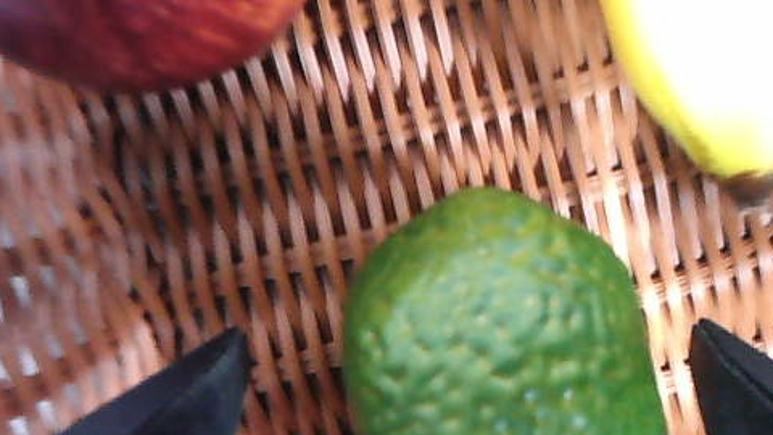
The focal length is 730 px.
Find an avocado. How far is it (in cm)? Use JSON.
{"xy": [501, 389], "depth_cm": 10.7}
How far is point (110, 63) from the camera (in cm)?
10.6
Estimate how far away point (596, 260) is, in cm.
11.7
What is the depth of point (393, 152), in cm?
15.8
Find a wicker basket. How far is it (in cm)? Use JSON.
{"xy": [123, 227], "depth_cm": 14.7}
